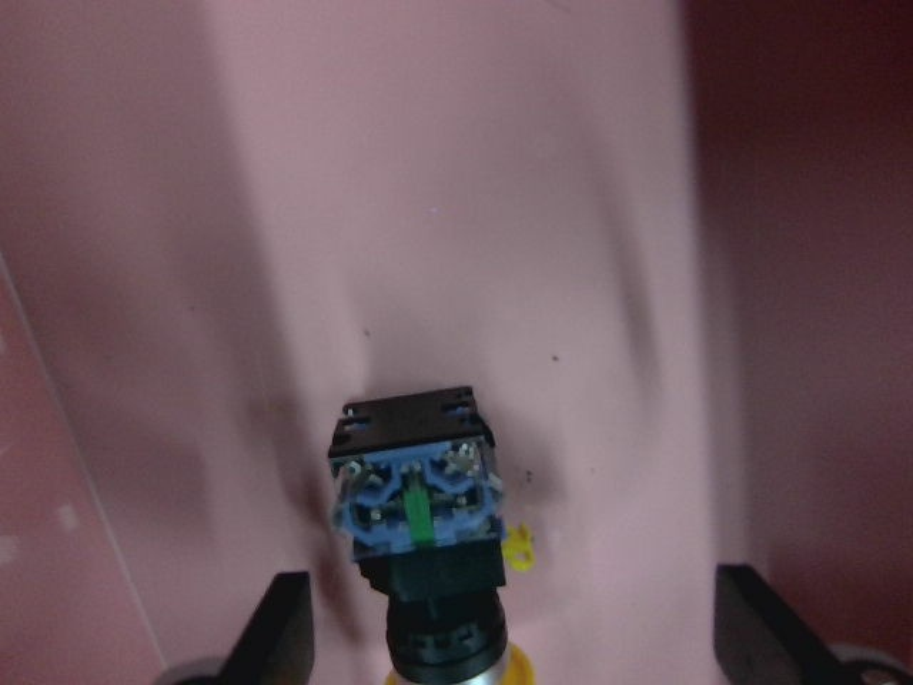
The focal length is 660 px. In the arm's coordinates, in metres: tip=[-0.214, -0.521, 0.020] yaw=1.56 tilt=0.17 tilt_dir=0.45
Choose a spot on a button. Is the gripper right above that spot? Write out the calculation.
Button: pixel (418, 511)
Spot straight below the gripper: (508, 583)
Gap right in the image ≈ -0.020 m
Gap up in the image ≈ 0.028 m
Image right, in the arm's axes = (cos(yaw), sin(yaw)) = (cos(1.56), sin(1.56)) = (0.011, 1.000)
Image up, in the arm's axes = (-sin(yaw), cos(yaw)) = (-1.000, 0.011)
Move = gap right × image right + gap up × image up = -0.020 × (0.011, 1.000) + 0.028 × (-1.000, 0.011) = (-0.028, -0.020) m
Target = tip + move = (-0.214, -0.521) + (-0.028, -0.020) = (-0.242, -0.541) m
Distance to move = √((-0.028)² + (-0.020)²) = 0.034 m
Lined up (within 0.02 m)? 0.034 ≥ 0.02, so no
